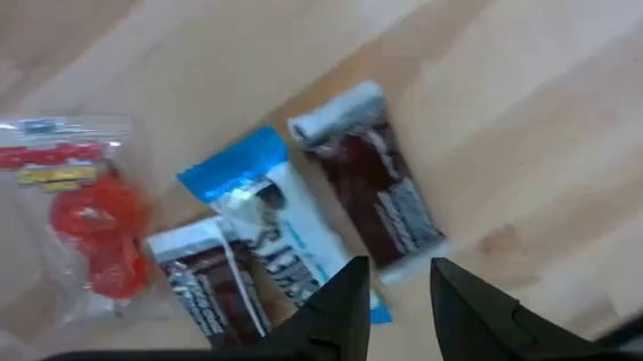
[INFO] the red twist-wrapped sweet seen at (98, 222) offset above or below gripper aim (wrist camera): up: 9 millimetres
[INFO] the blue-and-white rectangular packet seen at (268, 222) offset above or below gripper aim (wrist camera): up: 9 millimetres
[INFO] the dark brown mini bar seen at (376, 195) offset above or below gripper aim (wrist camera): up: 15 millimetres
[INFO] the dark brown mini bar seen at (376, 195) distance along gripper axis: 29 millimetres
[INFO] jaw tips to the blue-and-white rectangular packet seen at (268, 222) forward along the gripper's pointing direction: 18 millimetres
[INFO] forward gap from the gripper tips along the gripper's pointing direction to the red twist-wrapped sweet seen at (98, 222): 16 millimetres
